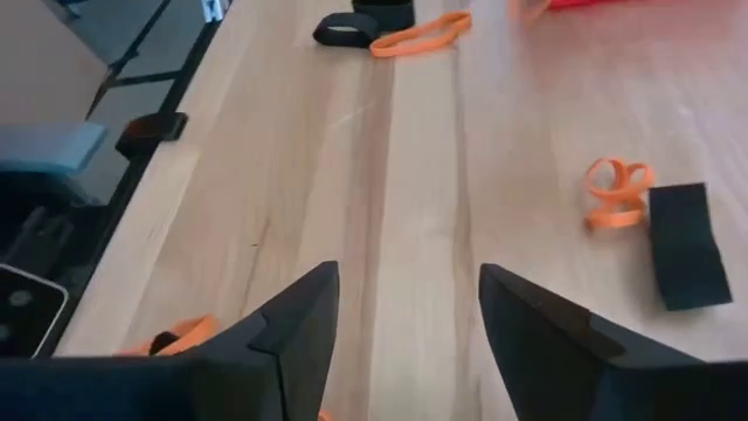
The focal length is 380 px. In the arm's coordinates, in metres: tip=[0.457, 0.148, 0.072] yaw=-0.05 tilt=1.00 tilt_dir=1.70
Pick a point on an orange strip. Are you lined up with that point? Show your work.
Orange strip: at (456, 21)
Spot straight below the gripper: (444, 348)
Gap right in the image ≈ 0.034 m
Gap up in the image ≈ 0.244 m
Image right, in the arm's axes = (cos(yaw), sin(yaw)) = (cos(-0.05), sin(-0.05)) = (0.999, -0.050)
Image up, in the arm's axes = (-sin(yaw), cos(yaw)) = (0.050, 0.999)
Move = gap right × image right + gap up × image up = 0.034 × (0.999, -0.050) + 0.244 × (0.050, 0.999) = (0.046, 0.242) m
Target = tip + move = (0.457, 0.148) + (0.046, 0.242) = (0.503, 0.390) m
Distance to move = √(0.046² + 0.242²) = 0.246 m
Lined up (within 0.02 m)? 0.246 ≥ 0.02, so no
